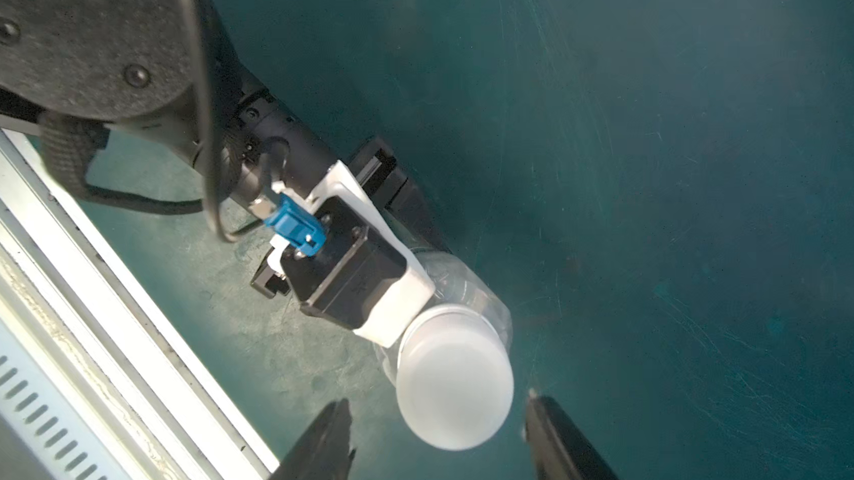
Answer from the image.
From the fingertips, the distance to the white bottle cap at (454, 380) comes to 2.3 cm.
